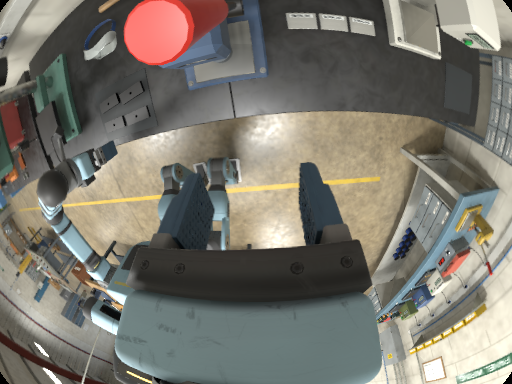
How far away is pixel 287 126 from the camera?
4.717 ft

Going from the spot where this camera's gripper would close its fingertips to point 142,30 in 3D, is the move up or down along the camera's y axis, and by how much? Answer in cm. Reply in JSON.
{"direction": "up", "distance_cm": 4.9}

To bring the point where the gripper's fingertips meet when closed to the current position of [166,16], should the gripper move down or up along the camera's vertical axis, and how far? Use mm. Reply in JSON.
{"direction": "up", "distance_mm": 50}

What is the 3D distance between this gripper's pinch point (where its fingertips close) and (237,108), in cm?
49.6

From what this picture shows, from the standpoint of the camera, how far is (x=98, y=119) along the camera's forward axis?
555 mm

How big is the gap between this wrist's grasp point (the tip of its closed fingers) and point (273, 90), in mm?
493

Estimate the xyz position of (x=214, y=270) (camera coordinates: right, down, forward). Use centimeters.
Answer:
(-1.5, 2.8, 6.2)

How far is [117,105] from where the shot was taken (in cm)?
52.7

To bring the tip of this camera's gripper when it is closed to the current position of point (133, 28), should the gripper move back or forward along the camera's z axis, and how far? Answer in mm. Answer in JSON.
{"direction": "back", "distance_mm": 97}

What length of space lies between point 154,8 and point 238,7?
0.269m

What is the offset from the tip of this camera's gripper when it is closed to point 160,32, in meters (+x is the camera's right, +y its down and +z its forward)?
(-0.027, -0.047, -0.093)

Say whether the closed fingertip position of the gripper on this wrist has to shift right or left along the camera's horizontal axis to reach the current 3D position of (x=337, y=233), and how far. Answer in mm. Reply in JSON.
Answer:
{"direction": "right", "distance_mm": 36}

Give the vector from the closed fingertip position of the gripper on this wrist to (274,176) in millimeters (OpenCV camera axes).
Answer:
(170, -138, 1563)

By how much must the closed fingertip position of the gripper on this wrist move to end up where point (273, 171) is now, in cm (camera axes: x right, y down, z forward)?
(15.8, -18.0, 153.6)

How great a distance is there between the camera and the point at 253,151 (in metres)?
1.572

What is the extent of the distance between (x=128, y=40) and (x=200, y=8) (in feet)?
0.091

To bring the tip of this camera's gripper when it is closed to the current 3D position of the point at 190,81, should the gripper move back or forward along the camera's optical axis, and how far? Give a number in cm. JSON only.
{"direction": "forward", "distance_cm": 32.9}

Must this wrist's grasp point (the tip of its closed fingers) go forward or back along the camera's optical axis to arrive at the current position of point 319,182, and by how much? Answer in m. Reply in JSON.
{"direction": "back", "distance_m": 0.033}

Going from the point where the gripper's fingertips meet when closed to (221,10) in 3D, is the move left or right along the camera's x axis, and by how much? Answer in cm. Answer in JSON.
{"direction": "left", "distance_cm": 1.7}
